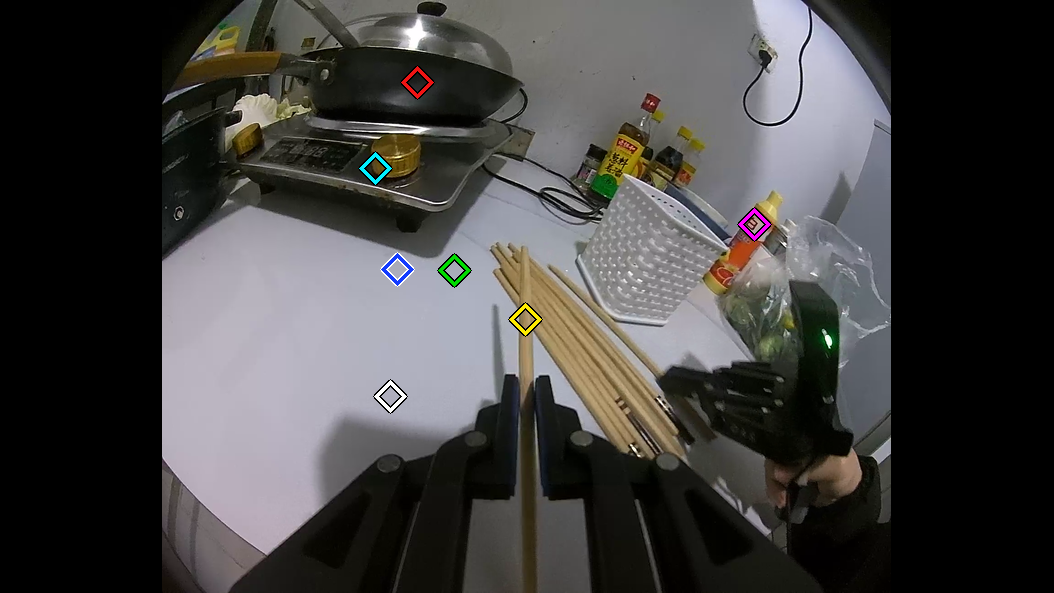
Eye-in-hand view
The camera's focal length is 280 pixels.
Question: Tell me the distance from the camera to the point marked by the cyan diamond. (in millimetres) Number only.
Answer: 168

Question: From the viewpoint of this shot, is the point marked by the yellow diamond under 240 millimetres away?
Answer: Yes.

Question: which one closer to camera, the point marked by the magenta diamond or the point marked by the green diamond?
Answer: point marked by the green diamond

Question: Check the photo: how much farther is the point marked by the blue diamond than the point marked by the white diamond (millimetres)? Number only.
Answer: 71

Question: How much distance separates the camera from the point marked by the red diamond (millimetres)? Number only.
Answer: 185

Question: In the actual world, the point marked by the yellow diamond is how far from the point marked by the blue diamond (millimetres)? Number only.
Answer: 123

